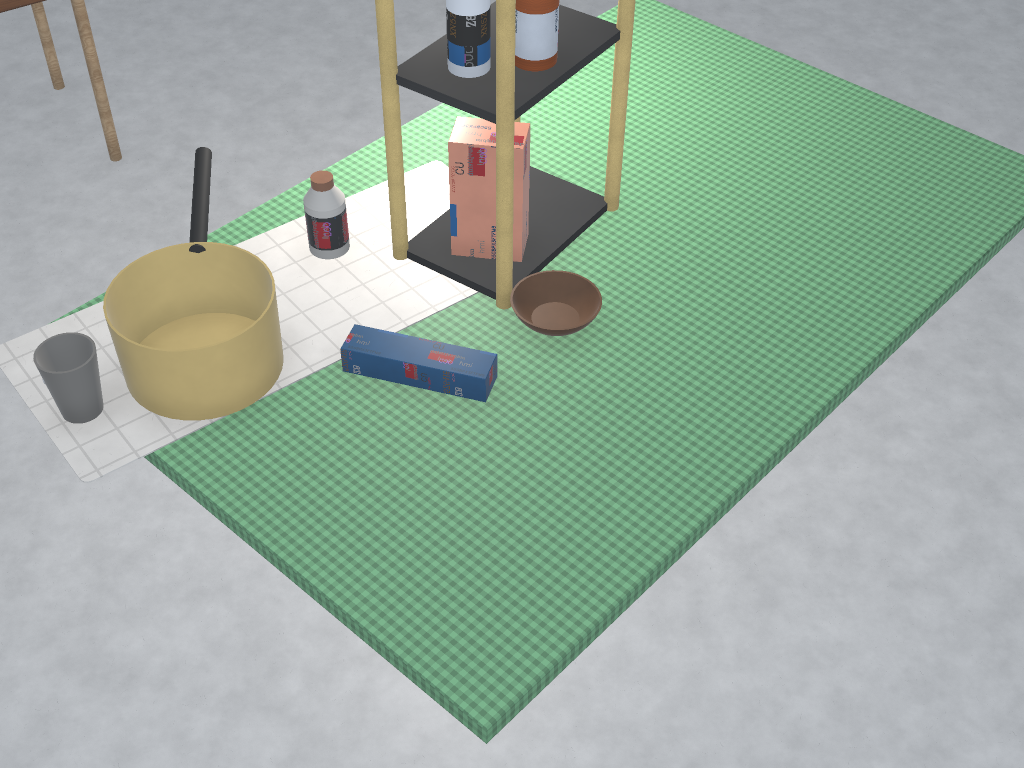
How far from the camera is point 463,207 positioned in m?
1.68

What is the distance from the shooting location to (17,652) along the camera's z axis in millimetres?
2064

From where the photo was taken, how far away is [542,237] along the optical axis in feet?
5.82

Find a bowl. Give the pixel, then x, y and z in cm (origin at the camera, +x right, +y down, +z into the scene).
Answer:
(556,302), at (5.8, -10.7, 169.2)

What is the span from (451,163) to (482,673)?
2.201 ft

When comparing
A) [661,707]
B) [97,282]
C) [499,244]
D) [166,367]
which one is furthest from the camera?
[97,282]

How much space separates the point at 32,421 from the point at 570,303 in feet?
4.08

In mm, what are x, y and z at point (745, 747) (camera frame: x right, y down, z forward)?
(354, 551, 1954)

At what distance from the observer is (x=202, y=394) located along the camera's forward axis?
1.50m

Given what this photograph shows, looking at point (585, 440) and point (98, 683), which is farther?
point (98, 683)

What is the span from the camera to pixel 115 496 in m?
2.30

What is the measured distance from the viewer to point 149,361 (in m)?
1.47

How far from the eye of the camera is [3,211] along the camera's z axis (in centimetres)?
290.1

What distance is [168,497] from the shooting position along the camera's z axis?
230.0 cm

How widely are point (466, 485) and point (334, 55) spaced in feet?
7.25

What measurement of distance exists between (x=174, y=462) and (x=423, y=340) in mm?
329

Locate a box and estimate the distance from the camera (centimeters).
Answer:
(481, 188), 165.9 centimeters

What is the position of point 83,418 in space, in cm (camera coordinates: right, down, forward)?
(-50.7, 4.1, 152.4)

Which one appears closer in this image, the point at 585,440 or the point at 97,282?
the point at 585,440
